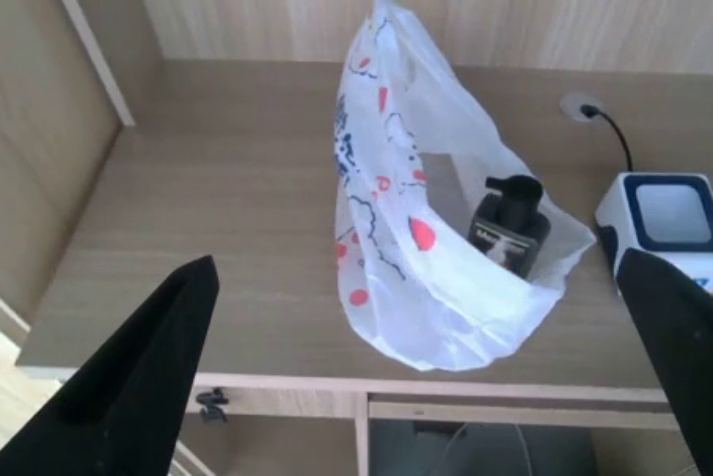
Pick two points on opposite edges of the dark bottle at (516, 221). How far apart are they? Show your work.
Actual size: about 6.0 cm
Edge pixels: (481, 204), (546, 236)
Size in the image = sqrt((546 - 481)^2 + (236 - 204)^2) = 72 px
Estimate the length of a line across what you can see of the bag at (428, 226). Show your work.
Actual size: about 28.2 cm
Edge pixels: (336, 113), (522, 341)
Size in the image = sqrt((522 - 336)^2 + (341 - 113)^2) = 294 px
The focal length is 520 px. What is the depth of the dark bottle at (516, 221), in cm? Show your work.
Distance = focal length * actual size / size in the image = 520 * 6.0 / 72 = 43.3 cm
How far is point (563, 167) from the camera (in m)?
0.620
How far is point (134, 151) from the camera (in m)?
0.626
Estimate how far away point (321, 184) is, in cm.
59.9
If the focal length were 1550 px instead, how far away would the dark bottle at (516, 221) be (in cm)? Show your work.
Distance = focal length * actual size / size in the image = 1550 * 6.0 / 72 = 129.2 cm
